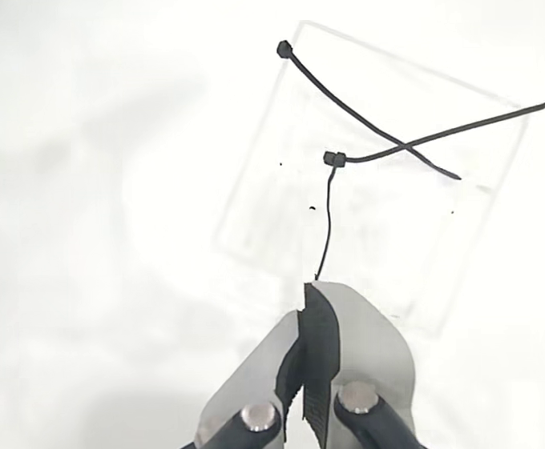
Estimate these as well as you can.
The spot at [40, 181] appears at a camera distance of 8.3 in.
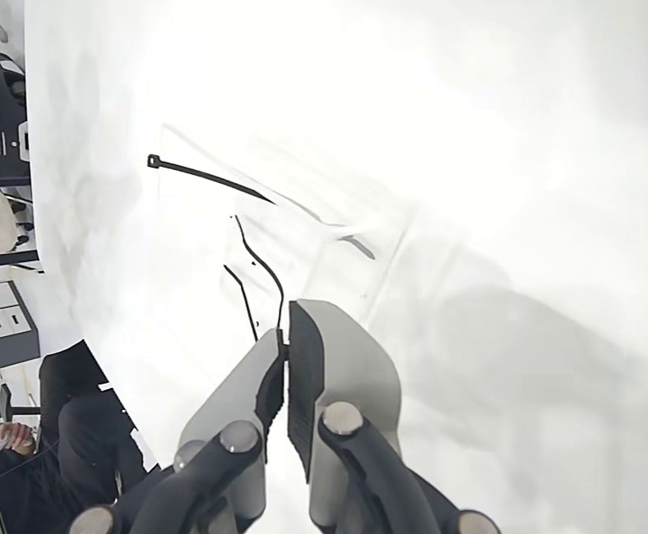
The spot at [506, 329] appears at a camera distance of 5.0 in.
